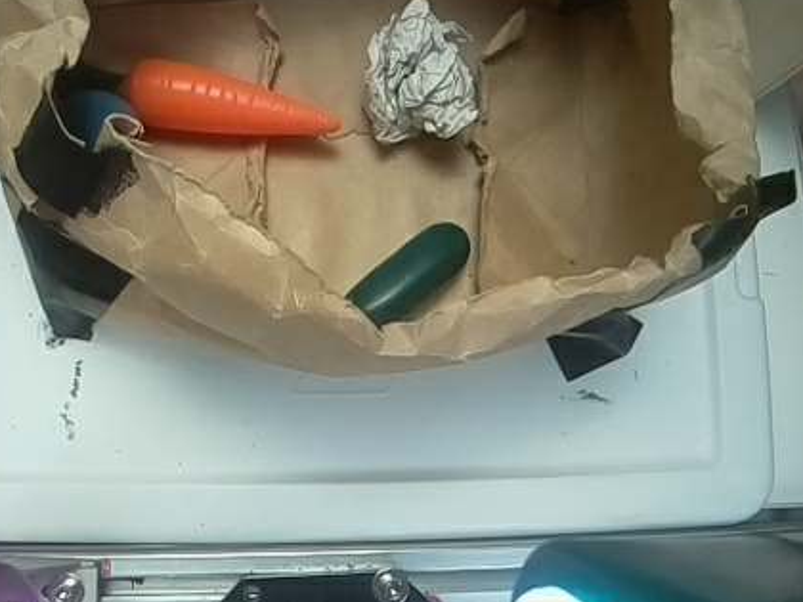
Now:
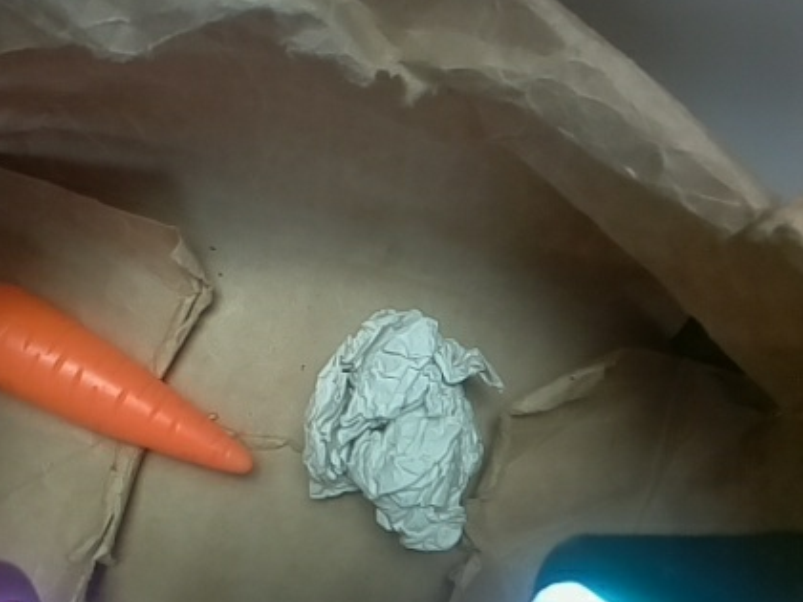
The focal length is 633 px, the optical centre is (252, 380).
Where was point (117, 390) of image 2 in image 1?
[247, 98]
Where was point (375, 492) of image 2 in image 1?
[421, 98]
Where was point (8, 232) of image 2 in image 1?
[138, 46]
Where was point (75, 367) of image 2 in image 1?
[217, 91]
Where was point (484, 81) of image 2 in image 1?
out of view
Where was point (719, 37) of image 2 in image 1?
out of view
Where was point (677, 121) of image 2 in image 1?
out of view
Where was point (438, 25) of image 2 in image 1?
out of view
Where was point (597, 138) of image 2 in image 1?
out of view
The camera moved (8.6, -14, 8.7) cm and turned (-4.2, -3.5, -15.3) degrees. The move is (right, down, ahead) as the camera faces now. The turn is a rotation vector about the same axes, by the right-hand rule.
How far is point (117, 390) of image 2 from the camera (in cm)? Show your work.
Match in image 1: (247, 98)
Lens distortion: small
Without the rotation = (247, 98) rotated by (4.2, 3.5, 15.3) degrees = (370, 54)
Disparity in y = 54 - 390 = -336 px
Pixels from centre = 54 - 380 = -326 px
Depth = (focal length * move down - pixels from centre * move ahead) / disparity = (633 * (-14) - (-326) * 8.7) / (-336) = (-8862 - (-2836.2)) / (-336) = -6025.8 / (-336) = 17.9 cm
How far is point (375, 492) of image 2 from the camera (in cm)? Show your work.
Match in image 1: (421, 98)
Lens distortion: small
Without the rotation = (421, 98) rotated by (4.2, 3.5, 15.3) degrees = (549, 98)
Disparity in y = 98 - 492 = -394 px
Pixels from centre = 98 - 380 = -282 px
Depth = (focal length * move down - pixels from centre * move ahead) / disparity = (633 * (-14) - (-282) * 8.7) / (-394) = (-8862 - (-2453.4)) / (-394) = -6408.6 / (-394) = 16.3 cm
